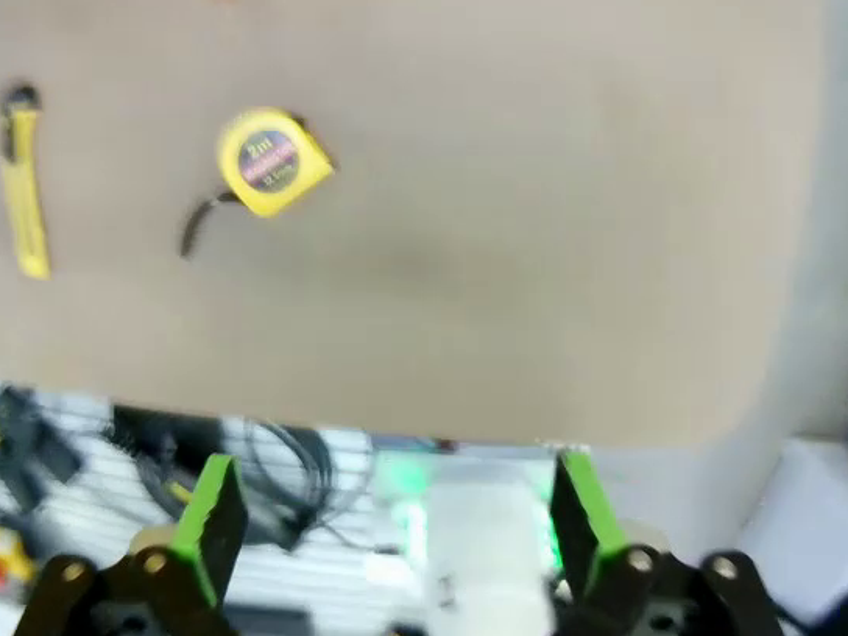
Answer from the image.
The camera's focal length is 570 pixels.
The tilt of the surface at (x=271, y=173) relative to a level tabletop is 2 deg.
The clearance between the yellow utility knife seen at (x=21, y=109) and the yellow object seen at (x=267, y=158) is 148 millimetres.
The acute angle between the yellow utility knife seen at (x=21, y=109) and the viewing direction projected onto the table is 9 deg.
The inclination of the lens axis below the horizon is 67 deg.
